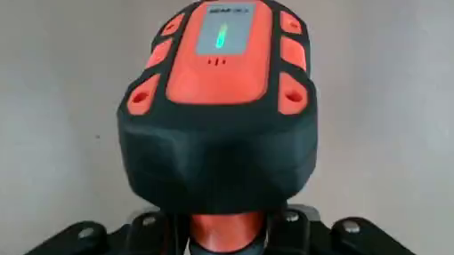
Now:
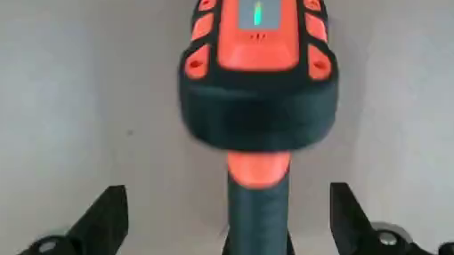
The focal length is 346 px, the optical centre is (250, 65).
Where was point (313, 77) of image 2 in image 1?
moved
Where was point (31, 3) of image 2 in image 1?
[9, 54]
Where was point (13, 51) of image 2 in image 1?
[2, 91]
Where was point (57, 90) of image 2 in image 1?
[39, 115]
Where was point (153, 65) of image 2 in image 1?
[105, 82]
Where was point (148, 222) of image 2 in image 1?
[126, 206]
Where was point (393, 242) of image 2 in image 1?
on the gripper
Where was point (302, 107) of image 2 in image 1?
moved
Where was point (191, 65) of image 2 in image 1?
moved
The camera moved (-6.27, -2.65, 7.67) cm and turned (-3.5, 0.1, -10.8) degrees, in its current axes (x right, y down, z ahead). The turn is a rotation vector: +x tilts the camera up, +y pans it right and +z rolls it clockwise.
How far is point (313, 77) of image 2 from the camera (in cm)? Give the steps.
In image 1: it moved, so can't triangulate
Depth: about 13.6 cm
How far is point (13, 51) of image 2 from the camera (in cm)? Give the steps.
In image 1: (2, 91)
Lens distortion: small
Without the rotation = (2, 91) rotated by (3.5, -0.1, 10.8) degrees = (2, 23)
Disparity in y = 23 - 51 = -28 px
Pixels from centre = 23 - 65 = -42 px
Depth = (focal length * move down - pixels from centre * move ahead) / disparity = (346 * (-2.65) - (-42) * 7.67) / (-28) = (-916.9 - (-322.14)) / (-28) = -594.76 / (-28) = 21.2 cm
